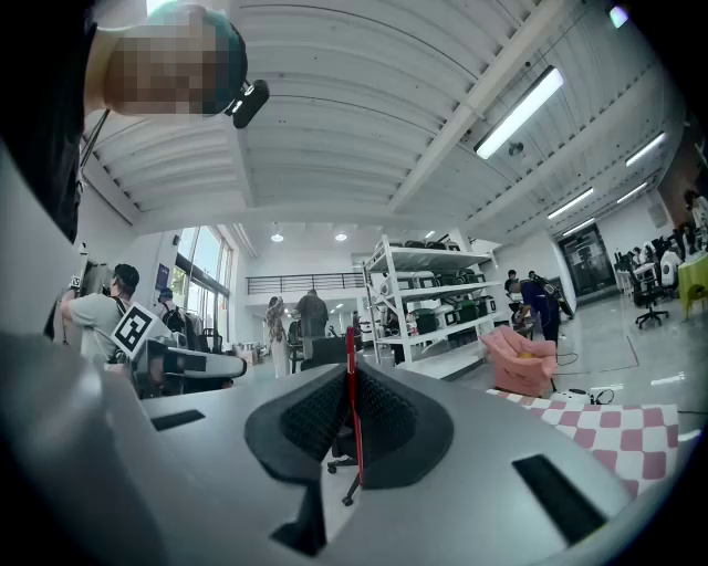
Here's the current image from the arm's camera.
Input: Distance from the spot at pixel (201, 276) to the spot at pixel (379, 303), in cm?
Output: It comes to 484.3 centimeters.
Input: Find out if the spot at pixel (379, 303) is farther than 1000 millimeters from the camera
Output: yes
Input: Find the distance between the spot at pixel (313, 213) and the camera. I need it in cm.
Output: That's 209.6 centimeters.
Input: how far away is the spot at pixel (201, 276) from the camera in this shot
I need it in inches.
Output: 145.9 inches or so.
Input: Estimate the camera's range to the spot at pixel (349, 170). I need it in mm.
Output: 1791 millimeters.
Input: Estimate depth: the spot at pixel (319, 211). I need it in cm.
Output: Depth: 208.6 centimeters.
